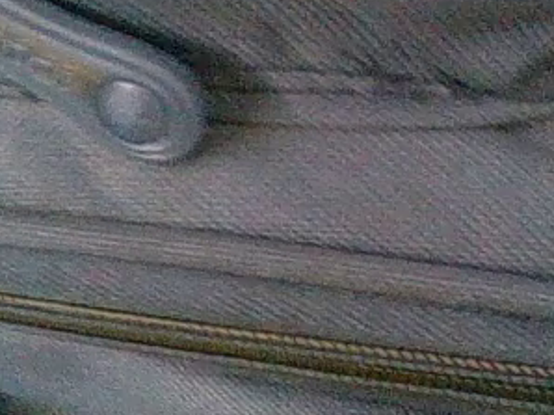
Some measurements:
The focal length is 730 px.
depth of the surface at x=248, y=149 (cm):
8.5
depth to the surface at x=331, y=252 (cm):
8.3
the surface at x=222, y=233 camera depth (cm):
8.5
